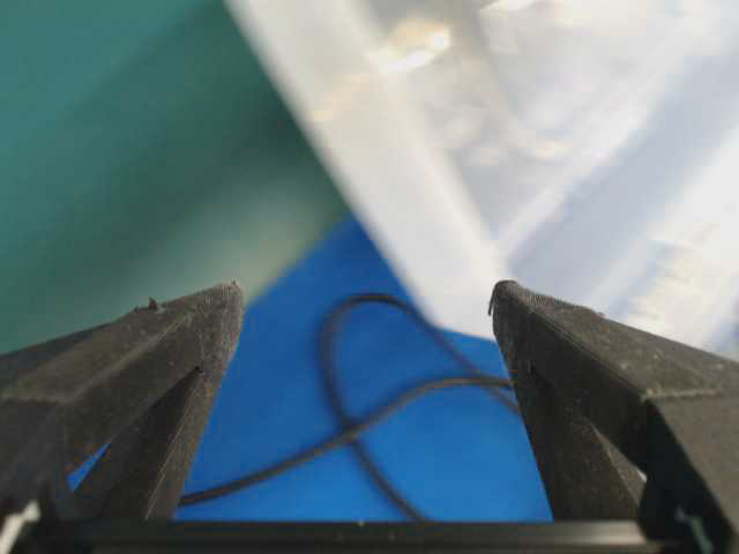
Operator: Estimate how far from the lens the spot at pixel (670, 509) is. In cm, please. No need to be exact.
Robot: Approximately 9 cm
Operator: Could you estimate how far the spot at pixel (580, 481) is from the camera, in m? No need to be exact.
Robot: Approximately 0.12 m
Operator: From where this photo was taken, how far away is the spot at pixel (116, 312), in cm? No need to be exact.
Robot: Approximately 31 cm
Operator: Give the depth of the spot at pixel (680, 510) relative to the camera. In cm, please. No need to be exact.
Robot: Approximately 9 cm
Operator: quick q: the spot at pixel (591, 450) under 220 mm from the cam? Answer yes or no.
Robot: Yes
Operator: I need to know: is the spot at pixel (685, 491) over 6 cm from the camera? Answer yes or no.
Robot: Yes
